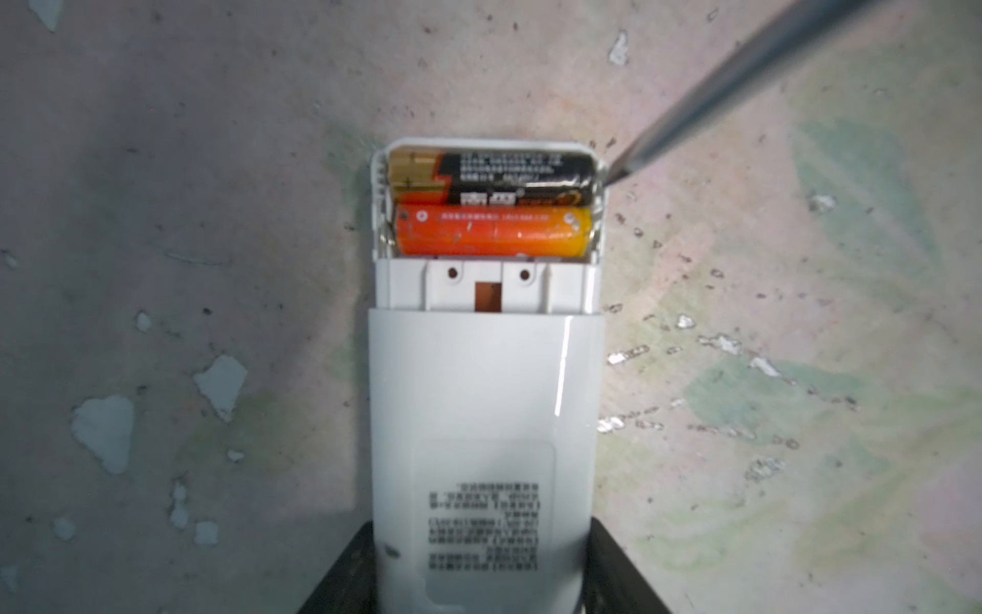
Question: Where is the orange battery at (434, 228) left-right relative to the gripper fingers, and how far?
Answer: Left 0.8 cm

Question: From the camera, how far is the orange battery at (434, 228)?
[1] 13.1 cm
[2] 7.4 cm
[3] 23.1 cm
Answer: 2

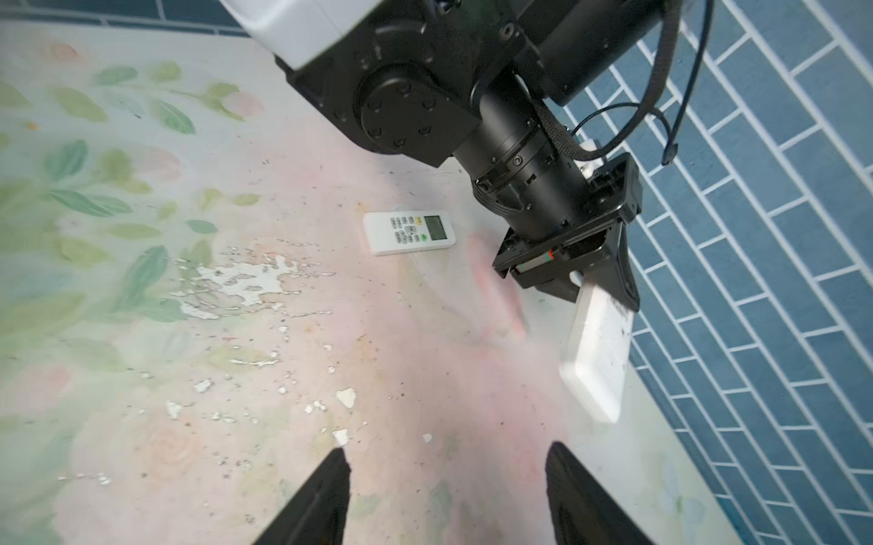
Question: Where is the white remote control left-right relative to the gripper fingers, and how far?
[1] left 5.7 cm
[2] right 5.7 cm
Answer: 1

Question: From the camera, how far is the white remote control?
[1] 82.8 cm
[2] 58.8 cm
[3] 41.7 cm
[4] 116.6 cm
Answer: 3

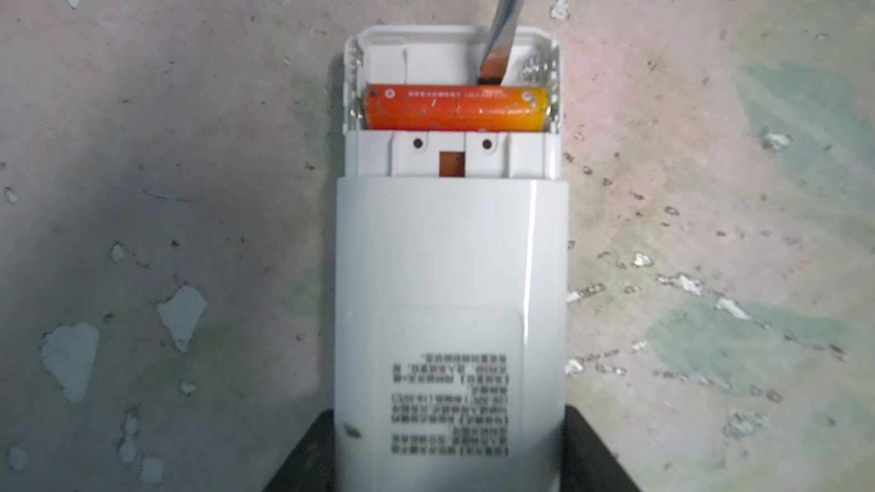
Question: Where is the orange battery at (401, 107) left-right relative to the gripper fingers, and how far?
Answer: Left 0.9 cm

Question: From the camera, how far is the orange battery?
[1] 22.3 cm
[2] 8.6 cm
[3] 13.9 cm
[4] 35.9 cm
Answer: 2

